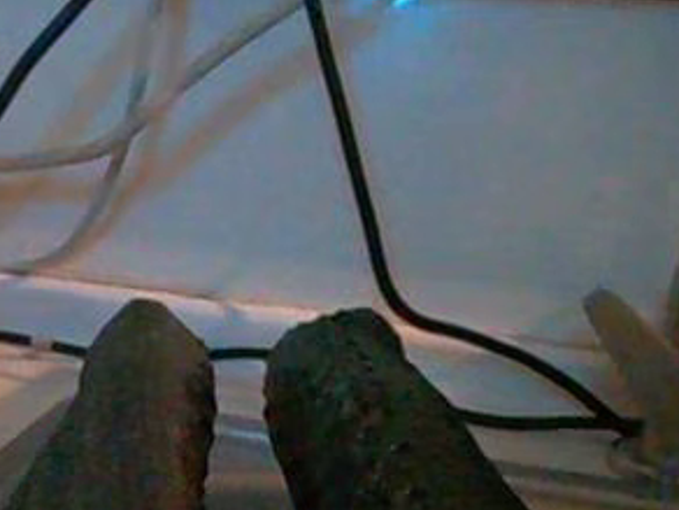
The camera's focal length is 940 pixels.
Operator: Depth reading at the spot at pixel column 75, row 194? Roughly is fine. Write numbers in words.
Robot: Four hundred sixty millimetres
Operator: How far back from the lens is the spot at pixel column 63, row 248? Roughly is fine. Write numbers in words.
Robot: Four hundred sixty-eight millimetres
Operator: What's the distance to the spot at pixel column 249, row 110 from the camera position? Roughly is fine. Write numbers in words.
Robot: Four hundred forty-two millimetres
